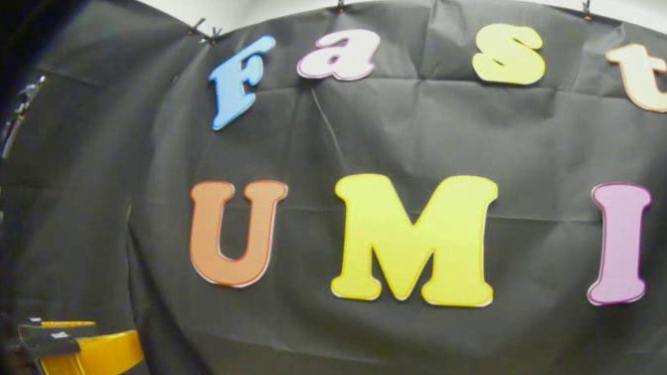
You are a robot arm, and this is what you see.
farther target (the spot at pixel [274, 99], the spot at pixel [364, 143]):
The spot at pixel [274, 99].
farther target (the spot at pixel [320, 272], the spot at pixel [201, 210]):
The spot at pixel [201, 210].
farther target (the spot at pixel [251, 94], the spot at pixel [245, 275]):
The spot at pixel [251, 94].
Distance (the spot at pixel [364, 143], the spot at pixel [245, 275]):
45.9 centimeters.
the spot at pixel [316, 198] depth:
77.3 centimeters.
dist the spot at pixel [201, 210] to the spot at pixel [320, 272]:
39.0 centimeters.
